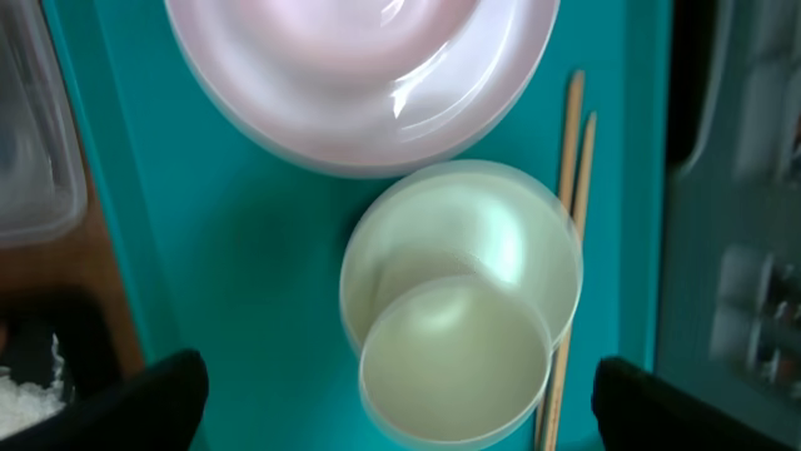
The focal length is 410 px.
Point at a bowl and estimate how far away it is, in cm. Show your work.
Location: (468, 219)
Endpoints: (343, 259), (579, 250)
Apparent size = sqrt((579 - 343)^2 + (259 - 250)^2) = 236 px
Real size ≈ 11.3 cm
Distance from the camera = focal length * real size / apparent size = 410 * 11.3 / 236 = 19.6 cm
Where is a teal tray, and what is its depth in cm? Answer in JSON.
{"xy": [232, 223], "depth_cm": 22.9}
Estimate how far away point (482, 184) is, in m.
0.193
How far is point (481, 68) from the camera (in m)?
0.211
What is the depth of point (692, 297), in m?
0.223
